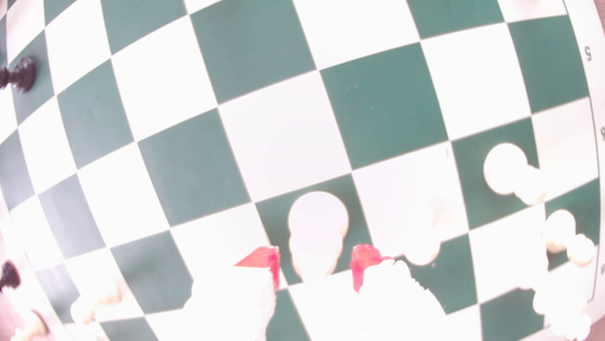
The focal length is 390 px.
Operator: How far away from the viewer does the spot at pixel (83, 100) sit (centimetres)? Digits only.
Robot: 13.2
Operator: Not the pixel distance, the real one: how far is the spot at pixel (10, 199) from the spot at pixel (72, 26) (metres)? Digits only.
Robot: 0.103
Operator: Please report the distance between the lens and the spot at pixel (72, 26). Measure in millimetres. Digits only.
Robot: 123
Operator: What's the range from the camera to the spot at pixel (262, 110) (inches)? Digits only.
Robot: 5.2
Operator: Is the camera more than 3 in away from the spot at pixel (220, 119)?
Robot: Yep
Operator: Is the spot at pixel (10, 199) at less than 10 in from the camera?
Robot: Yep
